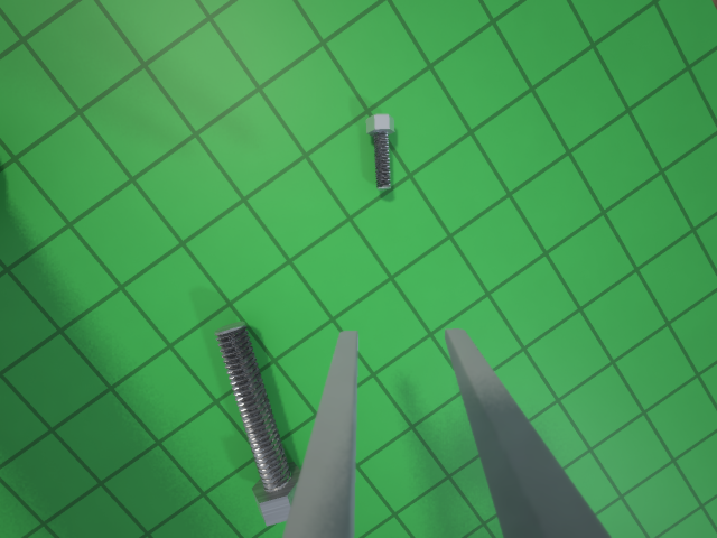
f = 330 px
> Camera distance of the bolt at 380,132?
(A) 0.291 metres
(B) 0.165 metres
B
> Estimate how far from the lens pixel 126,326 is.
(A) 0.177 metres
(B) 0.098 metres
A
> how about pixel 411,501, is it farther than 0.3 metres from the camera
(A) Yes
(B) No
B
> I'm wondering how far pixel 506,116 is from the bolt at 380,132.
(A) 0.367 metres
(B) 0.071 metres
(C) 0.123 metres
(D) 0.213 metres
B
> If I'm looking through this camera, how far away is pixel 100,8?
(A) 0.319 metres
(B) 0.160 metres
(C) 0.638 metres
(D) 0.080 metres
B
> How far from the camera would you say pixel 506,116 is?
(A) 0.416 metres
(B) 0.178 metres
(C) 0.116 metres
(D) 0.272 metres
B
